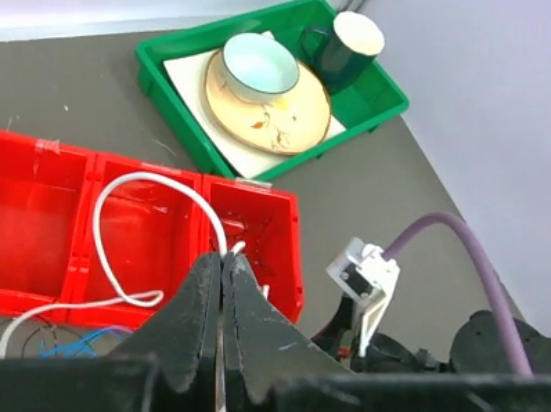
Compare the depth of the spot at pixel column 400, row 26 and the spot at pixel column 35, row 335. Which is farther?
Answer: spot at pixel column 400, row 26
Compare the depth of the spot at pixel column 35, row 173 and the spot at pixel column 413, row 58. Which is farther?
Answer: spot at pixel column 413, row 58
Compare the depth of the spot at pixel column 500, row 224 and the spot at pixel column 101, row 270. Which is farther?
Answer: spot at pixel column 500, row 224
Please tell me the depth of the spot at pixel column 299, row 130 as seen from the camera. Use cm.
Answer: 79.2
